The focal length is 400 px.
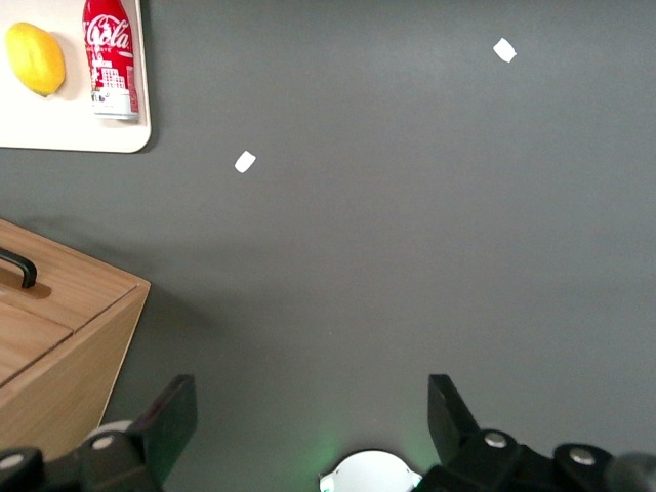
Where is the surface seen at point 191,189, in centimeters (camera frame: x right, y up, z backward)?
(-20.1, 8.2, -56.0)

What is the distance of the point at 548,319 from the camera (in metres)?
0.619

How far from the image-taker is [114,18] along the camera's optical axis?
46.4 cm

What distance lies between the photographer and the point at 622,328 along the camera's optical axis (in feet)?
2.048

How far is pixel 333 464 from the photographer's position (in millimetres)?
698

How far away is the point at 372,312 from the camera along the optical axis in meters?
0.614

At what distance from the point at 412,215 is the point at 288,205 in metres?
0.179

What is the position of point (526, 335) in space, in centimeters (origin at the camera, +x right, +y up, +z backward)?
(30.9, -14.3, -62.7)

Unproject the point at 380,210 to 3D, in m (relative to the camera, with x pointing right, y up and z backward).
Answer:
(0.069, 0.052, -0.570)

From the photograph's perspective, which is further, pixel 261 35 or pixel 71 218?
pixel 71 218

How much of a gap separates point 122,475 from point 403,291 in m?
0.548

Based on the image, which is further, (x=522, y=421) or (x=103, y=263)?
(x=522, y=421)

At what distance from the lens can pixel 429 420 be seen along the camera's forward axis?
135 mm

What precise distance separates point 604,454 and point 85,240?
65.5cm

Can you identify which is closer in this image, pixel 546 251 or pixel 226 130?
pixel 226 130

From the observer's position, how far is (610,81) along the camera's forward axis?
20.53 inches

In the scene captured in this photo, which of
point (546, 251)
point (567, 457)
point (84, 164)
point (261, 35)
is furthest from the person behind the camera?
point (546, 251)

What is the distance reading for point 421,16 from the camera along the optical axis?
50.0 centimetres

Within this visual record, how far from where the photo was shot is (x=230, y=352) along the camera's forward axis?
0.634m

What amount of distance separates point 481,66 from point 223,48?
0.337 meters

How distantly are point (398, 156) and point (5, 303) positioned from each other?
503 millimetres

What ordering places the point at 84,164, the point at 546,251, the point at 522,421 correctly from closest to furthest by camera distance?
the point at 84,164 < the point at 546,251 < the point at 522,421

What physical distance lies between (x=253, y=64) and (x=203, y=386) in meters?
0.504
